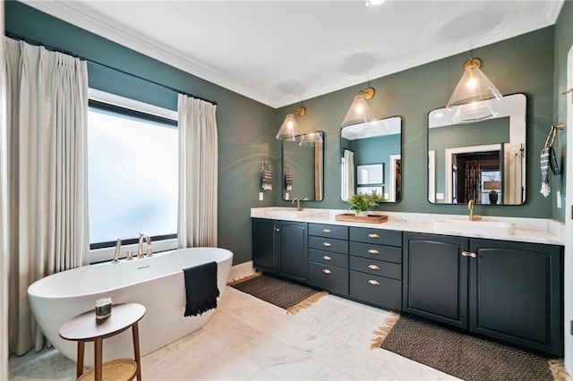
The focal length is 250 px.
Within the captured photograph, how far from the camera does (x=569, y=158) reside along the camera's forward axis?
1.67 metres

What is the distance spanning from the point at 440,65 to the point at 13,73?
381cm

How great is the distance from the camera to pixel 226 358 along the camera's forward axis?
1.88m

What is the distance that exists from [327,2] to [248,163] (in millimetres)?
2239

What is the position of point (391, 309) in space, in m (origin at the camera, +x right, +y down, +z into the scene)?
(1.08, 1.23, 2.55)

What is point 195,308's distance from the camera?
2092 mm

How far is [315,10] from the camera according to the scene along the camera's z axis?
2.10m

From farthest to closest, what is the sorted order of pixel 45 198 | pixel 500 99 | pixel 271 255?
pixel 271 255 > pixel 500 99 > pixel 45 198

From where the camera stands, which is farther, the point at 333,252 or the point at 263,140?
the point at 263,140

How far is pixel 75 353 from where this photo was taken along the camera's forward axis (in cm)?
165

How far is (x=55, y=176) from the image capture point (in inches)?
79.2

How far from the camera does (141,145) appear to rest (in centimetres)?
275

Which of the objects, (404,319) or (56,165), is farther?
(404,319)

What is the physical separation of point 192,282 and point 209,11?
229cm

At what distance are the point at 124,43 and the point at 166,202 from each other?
1.67m

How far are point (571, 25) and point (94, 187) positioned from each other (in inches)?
161

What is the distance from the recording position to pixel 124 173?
260 cm

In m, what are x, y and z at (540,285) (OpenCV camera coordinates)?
(1.86, 0.70, 1.82)

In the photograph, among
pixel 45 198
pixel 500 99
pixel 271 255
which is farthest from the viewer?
pixel 271 255

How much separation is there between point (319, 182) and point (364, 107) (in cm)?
126

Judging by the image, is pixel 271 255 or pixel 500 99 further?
pixel 271 255

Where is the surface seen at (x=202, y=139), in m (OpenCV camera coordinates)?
(-1.02, -0.63, 3.04)

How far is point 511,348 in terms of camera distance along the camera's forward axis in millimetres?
1960
